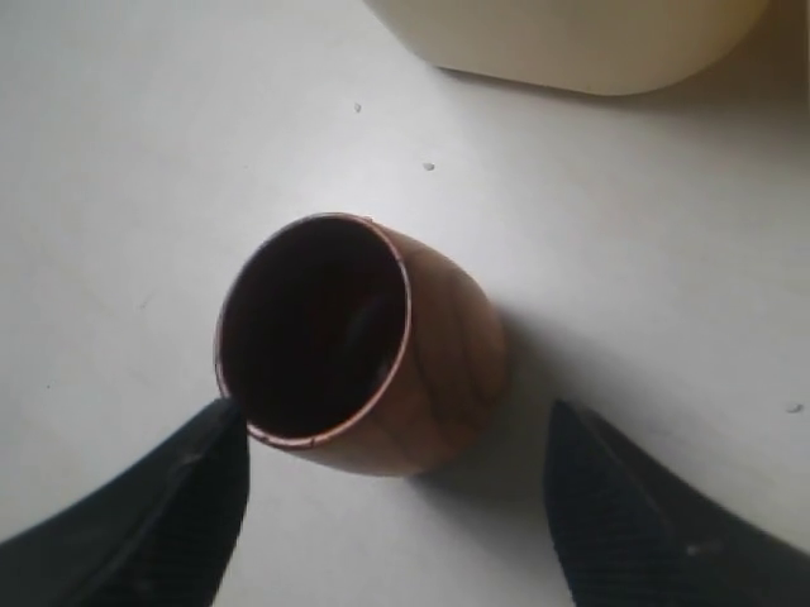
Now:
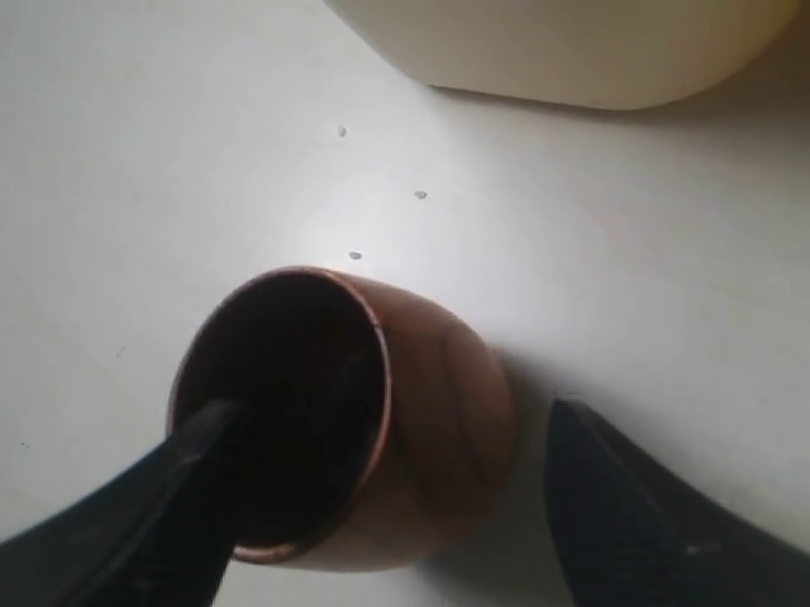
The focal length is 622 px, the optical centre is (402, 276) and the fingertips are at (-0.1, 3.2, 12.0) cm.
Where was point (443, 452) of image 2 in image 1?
[450, 369]
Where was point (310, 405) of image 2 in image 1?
[329, 343]
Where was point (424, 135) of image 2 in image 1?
[433, 114]
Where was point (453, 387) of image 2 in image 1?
[460, 318]
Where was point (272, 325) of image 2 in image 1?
[304, 266]
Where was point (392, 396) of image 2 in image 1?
[412, 315]
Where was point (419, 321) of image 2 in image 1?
[434, 262]
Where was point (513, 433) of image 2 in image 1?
[506, 370]
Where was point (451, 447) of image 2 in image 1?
[456, 366]
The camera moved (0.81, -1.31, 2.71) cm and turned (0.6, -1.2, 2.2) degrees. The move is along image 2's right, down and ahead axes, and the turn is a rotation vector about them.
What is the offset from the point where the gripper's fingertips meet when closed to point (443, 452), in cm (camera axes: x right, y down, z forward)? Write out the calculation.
Same point in image 1: (450, 369)
Lens distortion: small
With the camera's turn undone = (450, 369) rotated by (-0.6, 1.2, -2.2) degrees = (467, 374)
Disparity in y = 374 - 452 = -78 px
Pixels from centre = 374 - 276 = 98 px
Depth = (focal length × move down - pixels from centre × move ahead) / disparity = (622 × (-1.31) - 98 × 2.71) / (-78) = (-814.82 - 265.58) / (-78) = -1080.4 / (-78) = 13.9 cm
Right of the camera = (x - centre x) × depth / focal length = (443 - 402) × 13.9 / 622 = 0.9 cm
Down from the camera = (y - centre y) × depth / focal length = (452 - 276) × 13.9 / 622 = 3.9 cm
From the fingertips = (right, down, depth) - fingertips = (0.9, 3.9, 13.9) - (-0.1, 3.2, 12.0) = (1.0, 0.7, 1.9) cm
Between the fingers? maybe
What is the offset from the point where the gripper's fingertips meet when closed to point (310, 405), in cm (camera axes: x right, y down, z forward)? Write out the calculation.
Same point in image 1: (329, 343)
Lens distortion: small
With the camera's turn undone = (329, 343) rotated by (-0.6, 1.2, -2.2) degrees = (345, 352)
Disparity in y = 352 - 405 = -53 px
Pixels from centre = 352 - 276 = 76 px
Depth = (focal length × move down - pixels from centre × move ahead) / disparity = (622 × (-1.31) - 76 × 2.71) / (-53) = (-814.82 - 205.96) / (-53) = -1020.78 / (-53) = 19.3 cm
Right of the camera = (x - centre x) × depth / focal length = (310 - 402) × 19.3 / 622 = -2.9 cm
Down from the camera = (y - centre y) × depth / focal length = (405 - 276) × 19.3 / 622 = 4.0 cm
From the fingertips = (right, down, depth) - fingertips = (-2.9, 4.0, 19.3) - (-0.1, 3.2, 12.0) = (-2.8, 0.8, 7.3) cm
Between the fingers? no
